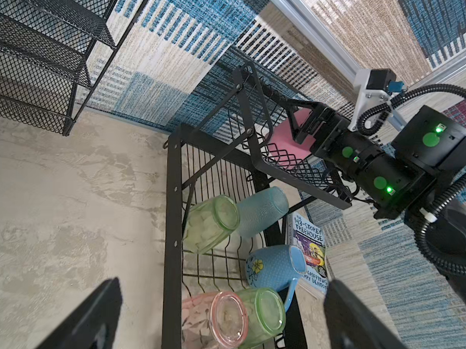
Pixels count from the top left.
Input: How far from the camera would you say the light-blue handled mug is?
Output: 497 mm
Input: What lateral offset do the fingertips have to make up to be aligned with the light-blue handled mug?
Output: right 100 mm
